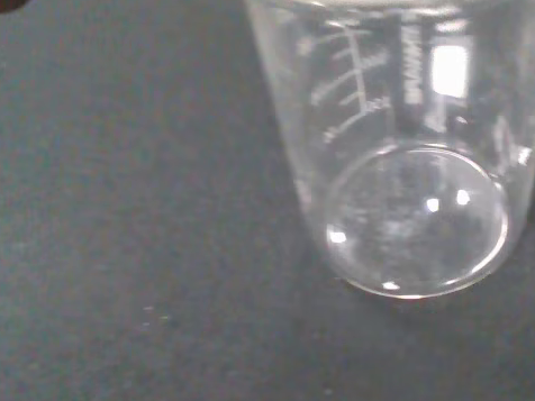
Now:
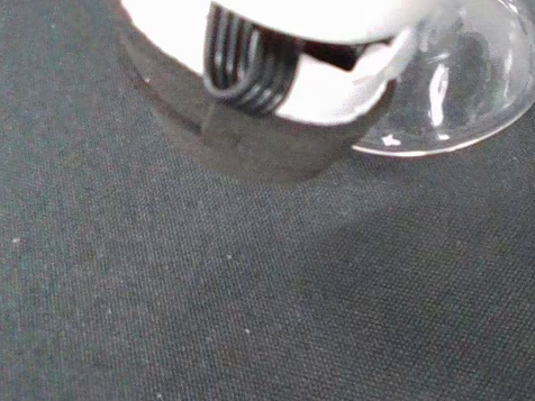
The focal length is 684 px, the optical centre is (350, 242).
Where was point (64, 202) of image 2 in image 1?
[197, 290]
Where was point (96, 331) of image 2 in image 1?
[221, 387]
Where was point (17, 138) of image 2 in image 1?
[162, 240]
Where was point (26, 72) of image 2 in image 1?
[166, 188]
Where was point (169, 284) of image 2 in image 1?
[270, 354]
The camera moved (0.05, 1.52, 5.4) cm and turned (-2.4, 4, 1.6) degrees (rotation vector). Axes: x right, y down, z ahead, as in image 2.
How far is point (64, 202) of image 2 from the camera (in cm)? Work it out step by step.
In image 1: (197, 290)
Lens distortion: small
With the camera's turn undone = (197, 290) rotated by (2.4, -4, -1.6) degrees = (147, 267)
Shift in x = 147 - 64 = 83 px
Pixels from centre = 147 - 350 = -203 px
Depth = (focal length * move right - pixels from centre * move ahead) / shift = (684 * 0.05 - (-203) * 5.4) / 83 = (34.2 - (-1096.2)) / 83 = 1130.4 / 83 = 13.6 cm
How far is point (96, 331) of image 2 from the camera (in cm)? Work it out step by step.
In image 1: (221, 387)
Lens distortion: small
With the camera's turn undone = (221, 387) rotated by (2.4, -4, -1.6) degrees = (176, 364)
Shift in x = 176 - 96 = 80 px
Pixels from centre = 176 - 350 = -174 px
Depth = (focal length * move right - pixels from centre * move ahead) / shift = (684 * 0.05 - (-174) * 5.4) / 80 = (34.2 - (-939.6)) / 80 = 973.8 / 80 = 12.2 cm
